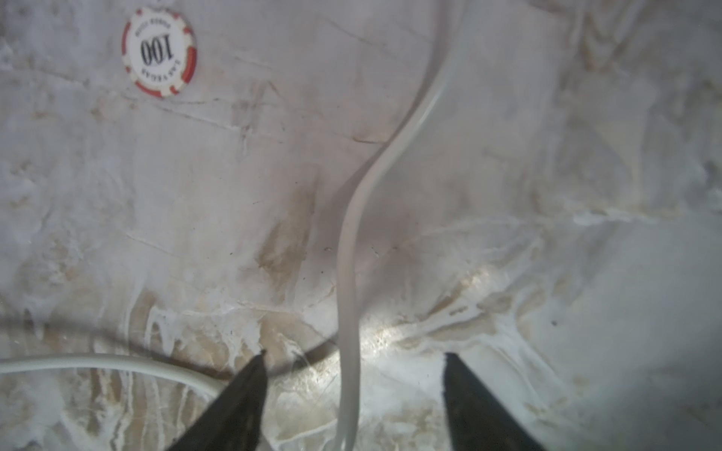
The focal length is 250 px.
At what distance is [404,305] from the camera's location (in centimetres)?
12.9

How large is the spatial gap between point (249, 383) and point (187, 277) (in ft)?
0.31

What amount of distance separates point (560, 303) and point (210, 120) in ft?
0.63

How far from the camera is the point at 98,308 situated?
156 mm

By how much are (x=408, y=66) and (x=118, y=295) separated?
202 millimetres

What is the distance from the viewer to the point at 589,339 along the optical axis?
0.12 metres

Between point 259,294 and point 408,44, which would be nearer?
point 408,44

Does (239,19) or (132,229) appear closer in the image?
(239,19)

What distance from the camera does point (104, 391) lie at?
0.16 m

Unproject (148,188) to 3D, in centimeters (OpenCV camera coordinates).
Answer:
(-11.5, -1.9, 14.0)

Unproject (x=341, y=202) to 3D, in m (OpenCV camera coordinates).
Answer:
(-0.007, -0.010, 0.127)

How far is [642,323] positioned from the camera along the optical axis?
0.12 m

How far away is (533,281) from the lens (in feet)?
0.39

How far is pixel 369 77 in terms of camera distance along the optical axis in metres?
0.12

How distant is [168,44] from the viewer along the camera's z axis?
128mm

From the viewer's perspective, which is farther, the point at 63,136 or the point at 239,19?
the point at 63,136

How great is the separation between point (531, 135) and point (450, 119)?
3.6 centimetres

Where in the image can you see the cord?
(347, 273)
